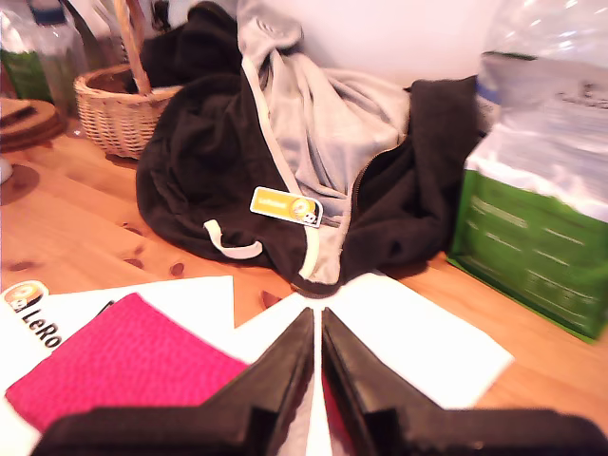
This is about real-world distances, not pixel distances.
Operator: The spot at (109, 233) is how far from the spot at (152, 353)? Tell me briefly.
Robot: roughly 25.9 cm
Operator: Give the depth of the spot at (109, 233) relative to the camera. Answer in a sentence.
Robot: The depth is 57.5 cm.
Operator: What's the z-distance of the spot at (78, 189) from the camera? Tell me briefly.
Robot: 66.6 cm.
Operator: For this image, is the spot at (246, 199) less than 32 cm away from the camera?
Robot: no
